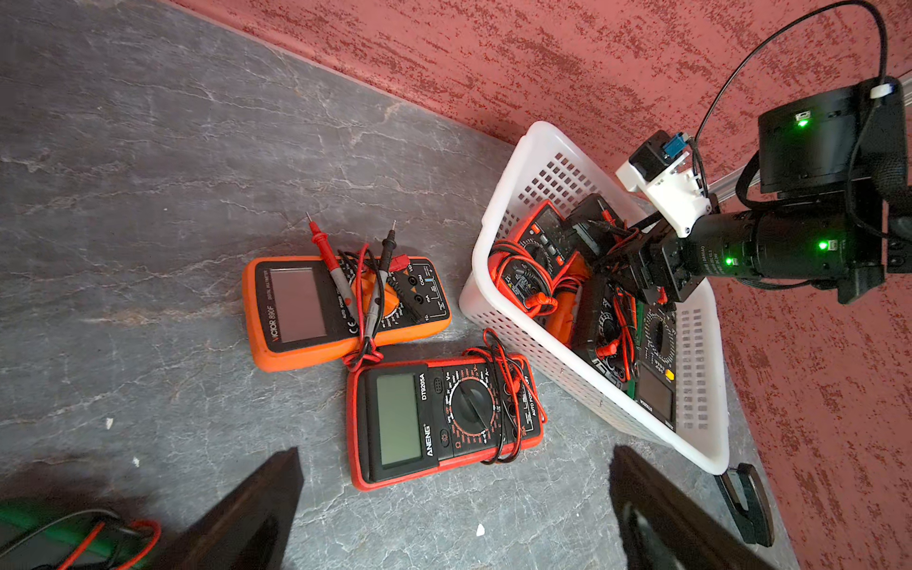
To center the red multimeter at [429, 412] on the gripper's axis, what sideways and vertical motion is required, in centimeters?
left: 2cm and down: 13cm
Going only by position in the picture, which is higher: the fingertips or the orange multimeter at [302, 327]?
the orange multimeter at [302, 327]
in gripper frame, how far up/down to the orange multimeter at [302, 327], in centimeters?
down: 5cm
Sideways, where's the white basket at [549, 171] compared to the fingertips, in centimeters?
right: 13cm
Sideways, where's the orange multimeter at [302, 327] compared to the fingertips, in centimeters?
left: 11cm
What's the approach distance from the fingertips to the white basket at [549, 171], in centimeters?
about 38cm
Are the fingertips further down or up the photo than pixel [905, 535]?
up
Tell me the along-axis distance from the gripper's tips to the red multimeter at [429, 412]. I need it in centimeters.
about 13cm
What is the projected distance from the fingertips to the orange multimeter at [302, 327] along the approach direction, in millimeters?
about 133mm
